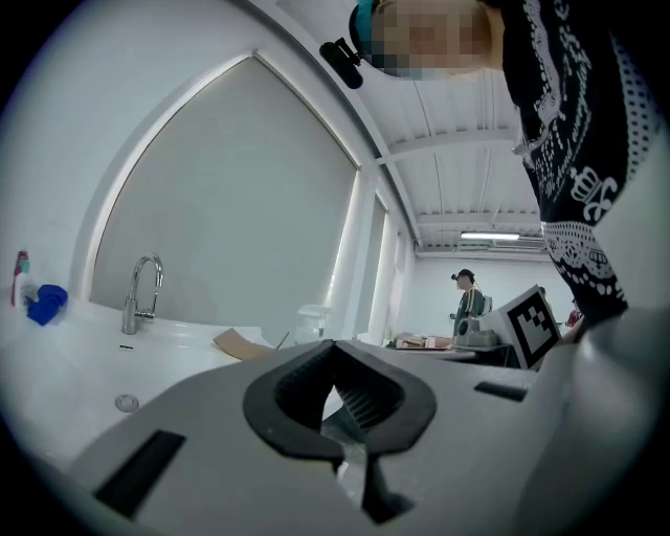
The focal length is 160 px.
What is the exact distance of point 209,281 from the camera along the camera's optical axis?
2.130 feet

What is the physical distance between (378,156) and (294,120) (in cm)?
127.7

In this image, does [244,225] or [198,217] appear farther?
[244,225]

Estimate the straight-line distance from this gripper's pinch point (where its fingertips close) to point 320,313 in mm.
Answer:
289

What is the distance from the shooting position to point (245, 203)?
0.793 m

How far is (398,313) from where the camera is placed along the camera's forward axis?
2.772 metres

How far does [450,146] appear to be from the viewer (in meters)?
1.256

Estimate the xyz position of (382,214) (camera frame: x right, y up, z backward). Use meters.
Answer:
(0.818, 0.845, -2.532)

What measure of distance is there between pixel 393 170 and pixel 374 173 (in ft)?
1.125

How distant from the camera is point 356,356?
0.249ft

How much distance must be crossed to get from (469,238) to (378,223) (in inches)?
80.46

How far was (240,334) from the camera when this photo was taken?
587 millimetres

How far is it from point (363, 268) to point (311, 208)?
80.5 cm

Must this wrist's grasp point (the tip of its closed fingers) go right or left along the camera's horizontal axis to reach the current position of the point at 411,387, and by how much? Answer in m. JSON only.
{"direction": "right", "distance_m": 0.022}

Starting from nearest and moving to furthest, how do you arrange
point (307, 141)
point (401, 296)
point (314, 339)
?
1. point (314, 339)
2. point (307, 141)
3. point (401, 296)

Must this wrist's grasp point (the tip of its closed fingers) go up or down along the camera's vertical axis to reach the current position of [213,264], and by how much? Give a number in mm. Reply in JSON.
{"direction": "up", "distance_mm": 52}

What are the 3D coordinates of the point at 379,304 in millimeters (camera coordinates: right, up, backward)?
(670, -595, -2240)

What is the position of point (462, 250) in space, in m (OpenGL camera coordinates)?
(2.788, 0.289, -2.877)

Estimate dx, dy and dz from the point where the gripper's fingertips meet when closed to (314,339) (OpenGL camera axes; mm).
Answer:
(-57, -137, -260)

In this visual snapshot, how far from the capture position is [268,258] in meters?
0.937

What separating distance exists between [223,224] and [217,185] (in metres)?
0.207

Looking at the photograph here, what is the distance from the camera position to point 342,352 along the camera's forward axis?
0.085 m

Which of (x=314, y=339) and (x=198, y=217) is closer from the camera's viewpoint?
(x=314, y=339)

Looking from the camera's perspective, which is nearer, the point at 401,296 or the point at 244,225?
the point at 244,225

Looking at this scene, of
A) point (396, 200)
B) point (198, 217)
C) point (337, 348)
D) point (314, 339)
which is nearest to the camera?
point (337, 348)

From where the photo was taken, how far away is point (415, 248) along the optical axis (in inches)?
132.15

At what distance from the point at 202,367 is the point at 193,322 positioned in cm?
35.0
